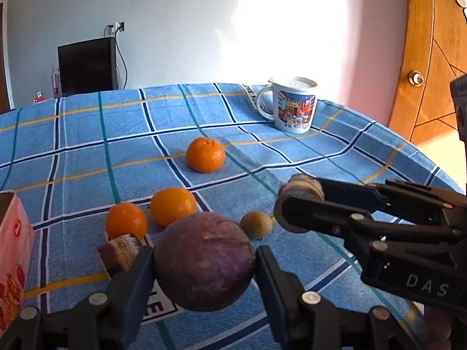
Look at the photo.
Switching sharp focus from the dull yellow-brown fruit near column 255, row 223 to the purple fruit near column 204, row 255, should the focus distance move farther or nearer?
Nearer
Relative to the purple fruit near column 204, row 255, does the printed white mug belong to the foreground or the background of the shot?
The background
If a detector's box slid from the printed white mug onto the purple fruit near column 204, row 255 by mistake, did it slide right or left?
Left
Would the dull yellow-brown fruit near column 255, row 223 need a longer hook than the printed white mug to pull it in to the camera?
No
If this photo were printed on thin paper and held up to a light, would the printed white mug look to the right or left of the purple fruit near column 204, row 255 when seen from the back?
Left
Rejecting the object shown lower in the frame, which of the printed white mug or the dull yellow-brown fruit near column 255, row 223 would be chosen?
The printed white mug
